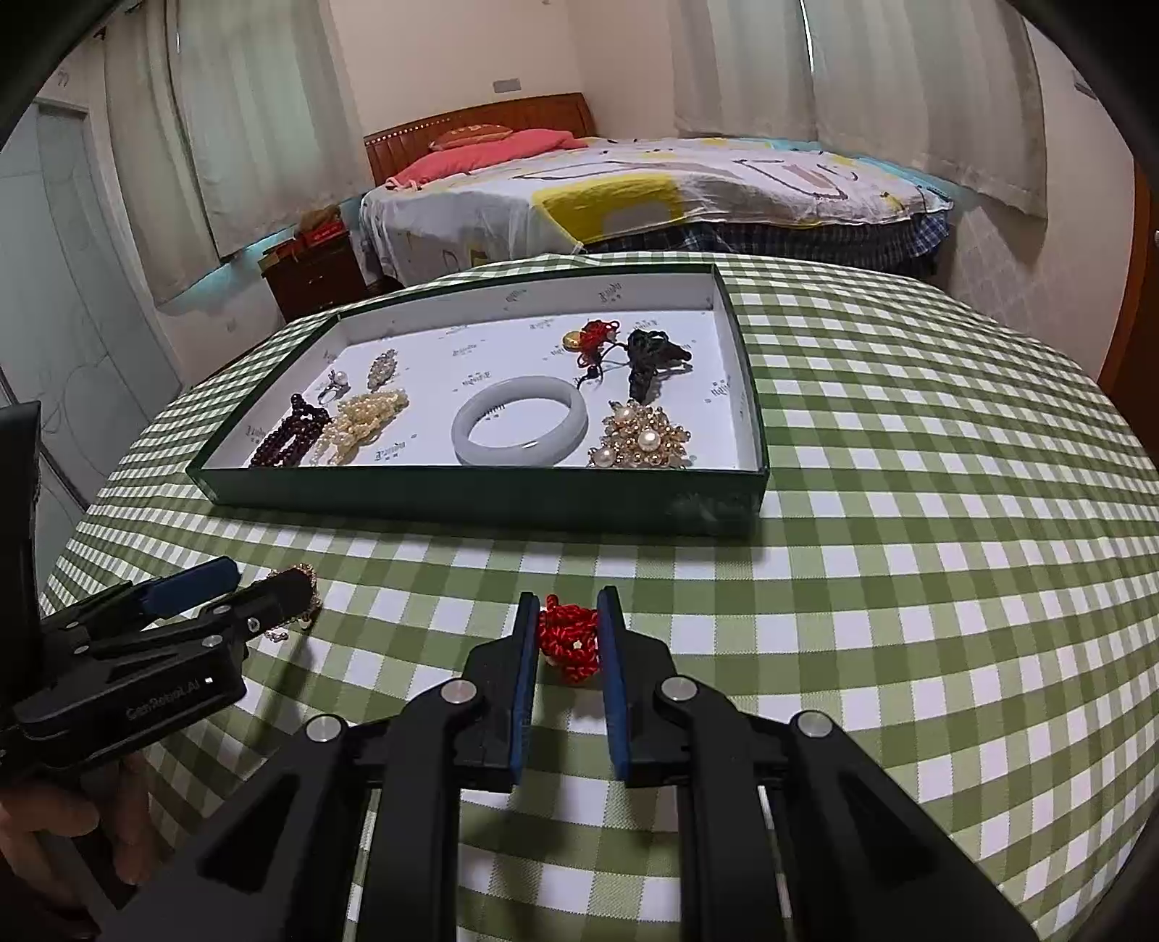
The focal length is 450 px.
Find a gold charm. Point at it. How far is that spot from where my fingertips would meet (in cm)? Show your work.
Where the fingertips would meet: at (568, 619), depth: about 12.9 cm
Gold charm: at (642, 436), depth: about 18.2 cm
Forward = object depth - fingertip depth = 18.2 - 12.9 = 5.3 cm
Right of the fingertips: about 3.1 cm
Down from the fingertips: about -6.2 cm
Total distance = sqrt(forward^2 + right^2 + down^2) = sqrt(5.3^2 + 3.1^2 + (-6.2)^2) = 8.7 cm
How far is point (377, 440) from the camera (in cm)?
24.5
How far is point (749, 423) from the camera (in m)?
0.167
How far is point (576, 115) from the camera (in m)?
2.005
